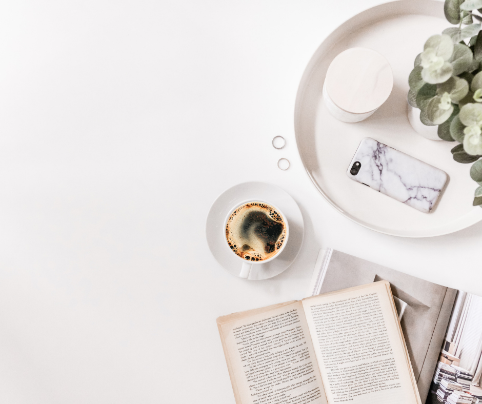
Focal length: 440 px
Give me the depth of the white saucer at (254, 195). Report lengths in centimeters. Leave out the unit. 69.2
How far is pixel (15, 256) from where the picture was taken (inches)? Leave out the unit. 29.2
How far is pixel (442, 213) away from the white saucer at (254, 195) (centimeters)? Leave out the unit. 27.7
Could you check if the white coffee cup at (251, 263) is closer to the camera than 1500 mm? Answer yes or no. Yes.
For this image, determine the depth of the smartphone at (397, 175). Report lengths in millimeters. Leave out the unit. 646
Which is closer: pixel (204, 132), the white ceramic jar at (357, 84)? white ceramic jar at (357, 84)
